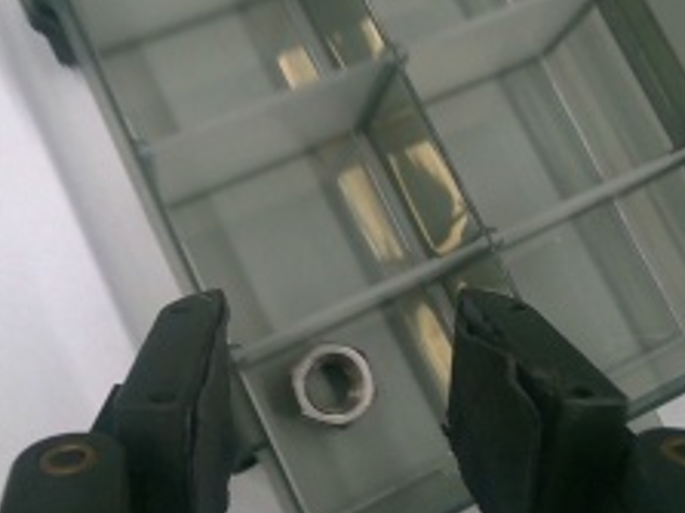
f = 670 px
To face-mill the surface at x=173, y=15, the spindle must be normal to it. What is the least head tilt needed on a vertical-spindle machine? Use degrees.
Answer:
90
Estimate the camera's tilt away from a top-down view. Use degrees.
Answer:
17
